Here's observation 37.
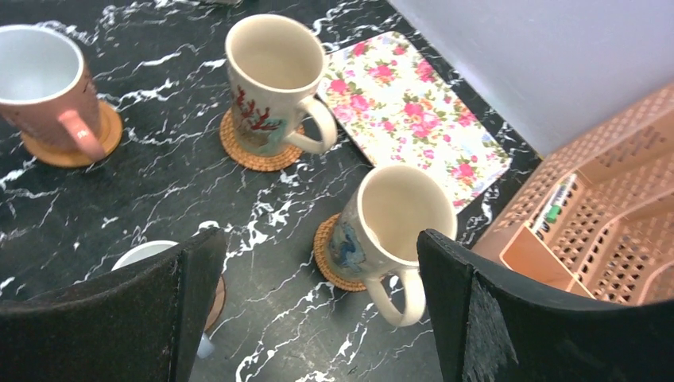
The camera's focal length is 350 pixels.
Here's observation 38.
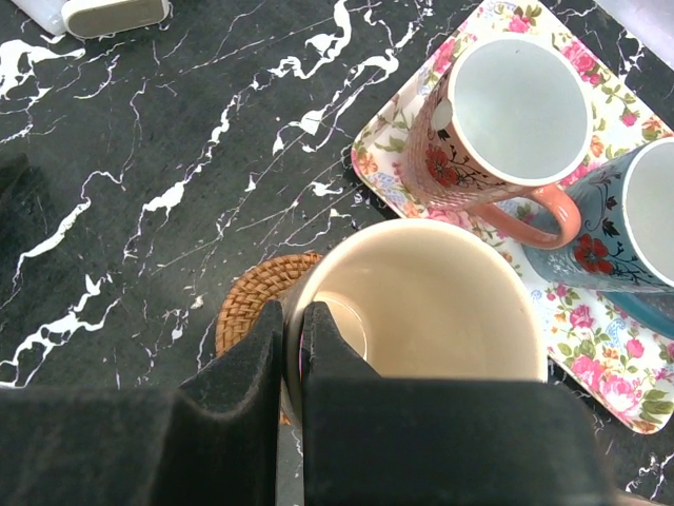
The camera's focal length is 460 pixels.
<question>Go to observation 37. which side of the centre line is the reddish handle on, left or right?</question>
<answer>left</answer>
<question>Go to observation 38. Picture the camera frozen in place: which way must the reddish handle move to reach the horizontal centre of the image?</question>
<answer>left</answer>
